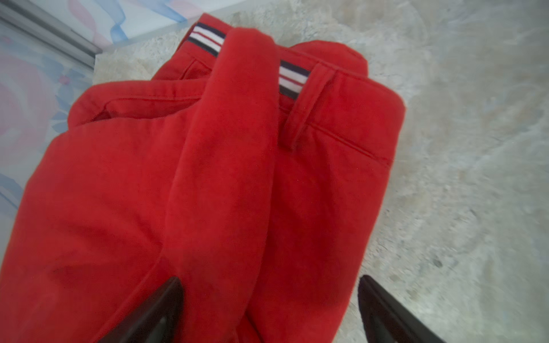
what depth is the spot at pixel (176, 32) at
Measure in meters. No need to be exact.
The depth is 0.23 m.
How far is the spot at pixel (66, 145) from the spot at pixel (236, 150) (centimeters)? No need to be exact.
~14 cm
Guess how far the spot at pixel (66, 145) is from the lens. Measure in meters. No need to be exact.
About 0.14 m.
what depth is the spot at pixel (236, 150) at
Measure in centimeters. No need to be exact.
Somewhere near 10 cm.
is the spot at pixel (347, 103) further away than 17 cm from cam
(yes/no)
no
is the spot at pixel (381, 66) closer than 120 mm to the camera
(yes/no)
no
